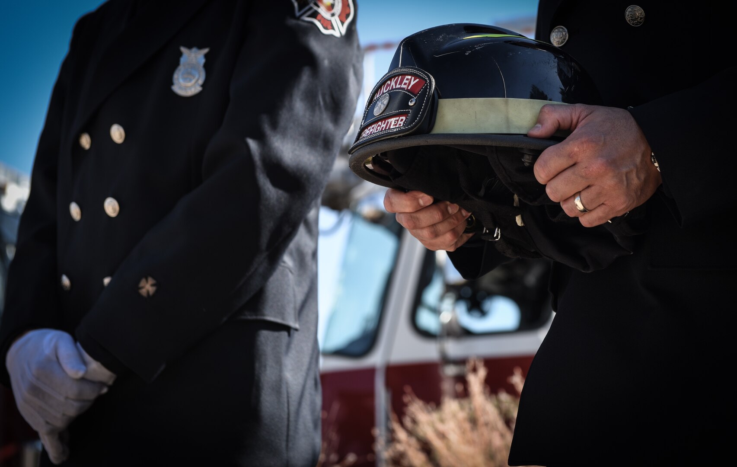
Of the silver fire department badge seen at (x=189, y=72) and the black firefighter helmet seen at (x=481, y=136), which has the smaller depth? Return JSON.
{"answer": "black firefighter helmet"}

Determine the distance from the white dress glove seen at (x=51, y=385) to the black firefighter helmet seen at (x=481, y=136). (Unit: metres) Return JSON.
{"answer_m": 0.65}

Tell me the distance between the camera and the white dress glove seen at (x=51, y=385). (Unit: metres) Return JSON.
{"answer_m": 1.41}

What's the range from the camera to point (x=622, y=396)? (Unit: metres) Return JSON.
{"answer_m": 1.23}

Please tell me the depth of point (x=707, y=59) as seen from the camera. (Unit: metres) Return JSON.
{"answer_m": 1.25}

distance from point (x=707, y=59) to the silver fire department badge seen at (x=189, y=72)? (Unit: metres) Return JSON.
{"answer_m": 0.72}

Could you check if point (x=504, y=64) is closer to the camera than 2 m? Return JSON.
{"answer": true}

